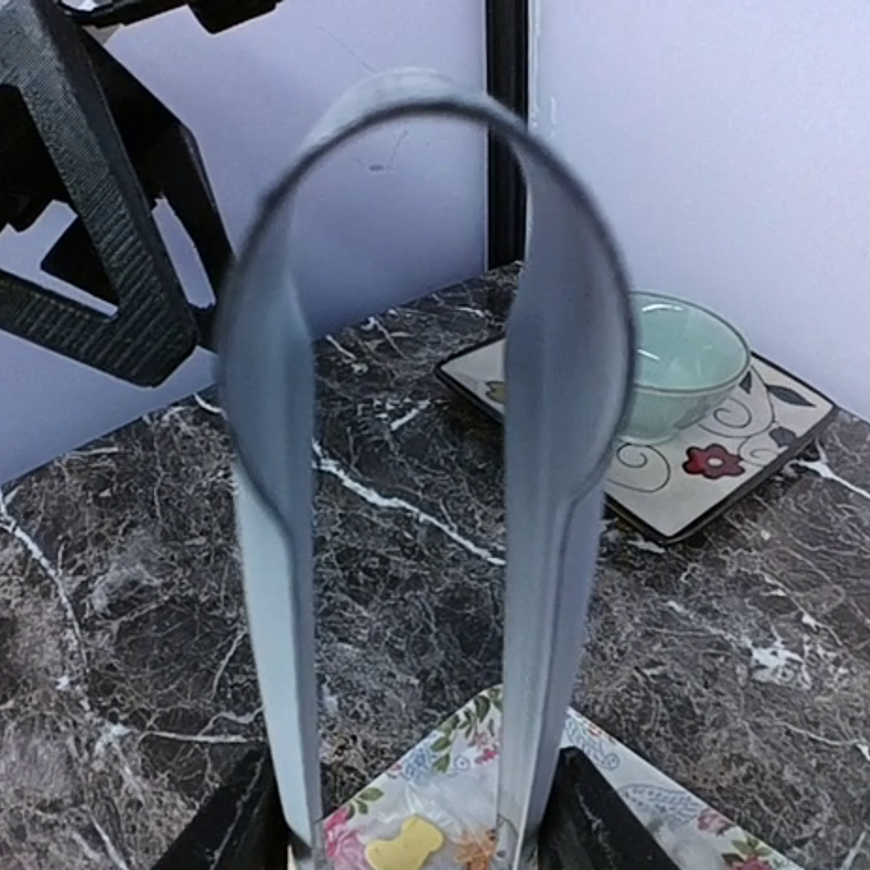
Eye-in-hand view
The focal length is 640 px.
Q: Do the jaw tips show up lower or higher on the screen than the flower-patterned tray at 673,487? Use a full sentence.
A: In the photo, the jaw tips appear lower than the flower-patterned tray at 673,487.
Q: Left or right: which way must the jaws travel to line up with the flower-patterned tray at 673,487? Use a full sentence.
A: The lateral correction needed for the flower-patterned tray at 673,487 is to the right.
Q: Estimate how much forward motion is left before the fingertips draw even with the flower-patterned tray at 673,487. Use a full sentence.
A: The forward offset of the flower-patterned tray at 673,487 from the gripper's fingertips along the tool axis is 0.237 meters.
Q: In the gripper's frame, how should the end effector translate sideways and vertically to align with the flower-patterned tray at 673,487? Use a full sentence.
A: It's 0.145 meters to the right and 0.077 meters down in the gripper's frame.
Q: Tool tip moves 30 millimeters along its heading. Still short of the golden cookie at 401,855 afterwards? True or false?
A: true
